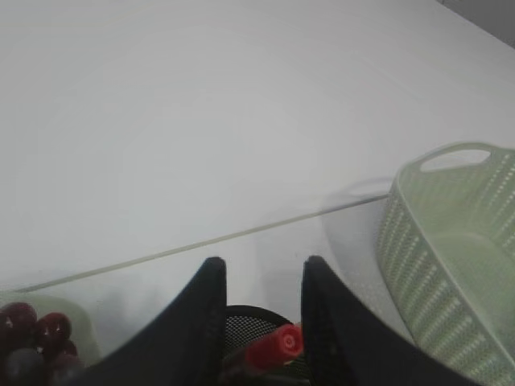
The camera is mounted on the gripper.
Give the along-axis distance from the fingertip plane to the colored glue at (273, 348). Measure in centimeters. 2.4 cm
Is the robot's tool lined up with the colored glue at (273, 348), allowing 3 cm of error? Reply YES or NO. NO
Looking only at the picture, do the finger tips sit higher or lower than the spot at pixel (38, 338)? higher
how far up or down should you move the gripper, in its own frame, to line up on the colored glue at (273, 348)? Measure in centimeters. down 4.8 cm
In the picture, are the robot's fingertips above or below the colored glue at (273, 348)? above
